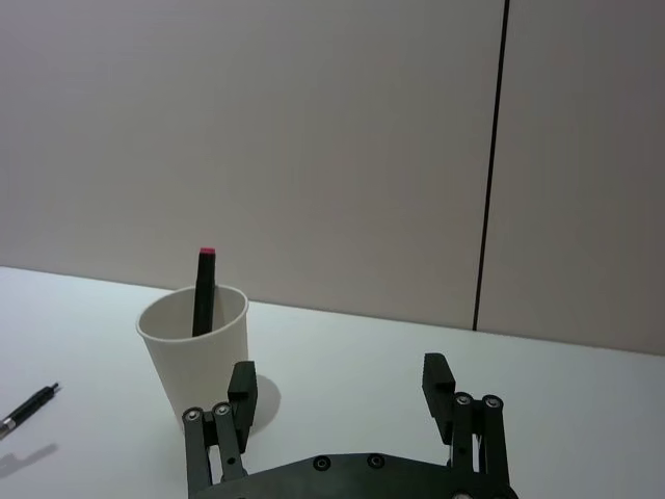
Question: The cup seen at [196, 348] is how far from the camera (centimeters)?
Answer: 30.2 centimeters

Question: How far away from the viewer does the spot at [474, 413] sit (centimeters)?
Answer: 14.2 centimeters

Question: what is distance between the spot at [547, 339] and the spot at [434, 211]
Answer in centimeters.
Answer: 19.8 centimeters

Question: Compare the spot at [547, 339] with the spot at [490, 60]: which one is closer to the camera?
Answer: the spot at [490, 60]

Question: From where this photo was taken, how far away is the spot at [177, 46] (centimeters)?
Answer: 46.2 centimeters

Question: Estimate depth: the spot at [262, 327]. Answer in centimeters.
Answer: 51.5 centimeters

